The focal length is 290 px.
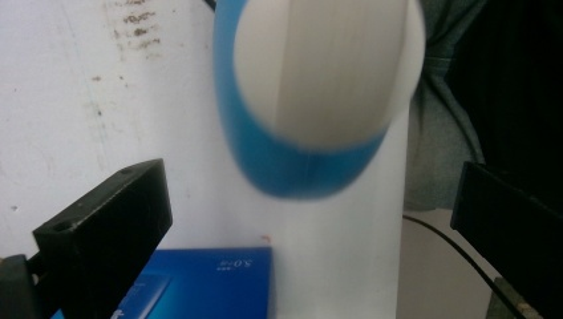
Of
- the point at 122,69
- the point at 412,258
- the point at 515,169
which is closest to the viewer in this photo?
the point at 122,69

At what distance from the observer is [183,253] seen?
0.31m

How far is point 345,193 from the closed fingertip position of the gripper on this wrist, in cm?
19.2

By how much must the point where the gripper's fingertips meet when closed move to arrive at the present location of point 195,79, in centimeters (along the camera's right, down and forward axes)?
(-8.8, -8.1, 15.0)

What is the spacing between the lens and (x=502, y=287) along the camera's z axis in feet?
3.90

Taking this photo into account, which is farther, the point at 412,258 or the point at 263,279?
the point at 412,258

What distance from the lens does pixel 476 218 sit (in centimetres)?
8.5

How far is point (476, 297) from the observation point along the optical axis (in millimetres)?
1209

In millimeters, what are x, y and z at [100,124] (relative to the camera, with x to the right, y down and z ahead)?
(-176, -34, 277)

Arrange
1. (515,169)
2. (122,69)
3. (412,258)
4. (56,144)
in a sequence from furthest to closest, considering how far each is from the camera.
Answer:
1. (412,258)
2. (515,169)
3. (56,144)
4. (122,69)

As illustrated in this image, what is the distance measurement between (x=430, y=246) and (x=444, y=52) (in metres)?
0.98

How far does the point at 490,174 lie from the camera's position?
0.08 meters

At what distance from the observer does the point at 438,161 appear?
36.5cm

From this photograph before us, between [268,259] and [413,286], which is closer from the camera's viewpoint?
[268,259]

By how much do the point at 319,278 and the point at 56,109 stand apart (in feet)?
1.05

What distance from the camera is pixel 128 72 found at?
0.26m

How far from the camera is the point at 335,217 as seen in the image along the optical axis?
304 mm

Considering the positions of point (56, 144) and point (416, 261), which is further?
point (416, 261)

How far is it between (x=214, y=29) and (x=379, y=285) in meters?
0.31

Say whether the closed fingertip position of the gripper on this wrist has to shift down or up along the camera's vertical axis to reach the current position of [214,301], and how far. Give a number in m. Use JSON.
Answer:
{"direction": "down", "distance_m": 0.111}

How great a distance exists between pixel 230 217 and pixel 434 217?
0.97 meters

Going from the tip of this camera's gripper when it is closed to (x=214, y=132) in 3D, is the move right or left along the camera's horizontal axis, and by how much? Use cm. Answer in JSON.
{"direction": "left", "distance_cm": 7.4}

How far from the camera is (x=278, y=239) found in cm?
31.3

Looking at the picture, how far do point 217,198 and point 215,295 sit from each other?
0.305 feet

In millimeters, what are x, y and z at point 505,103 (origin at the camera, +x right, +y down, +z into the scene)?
(236, -60, 301)

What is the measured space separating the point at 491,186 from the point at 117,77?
11.47 inches

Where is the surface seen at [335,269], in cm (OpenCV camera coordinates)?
(6.0, 12.3, 32.3)
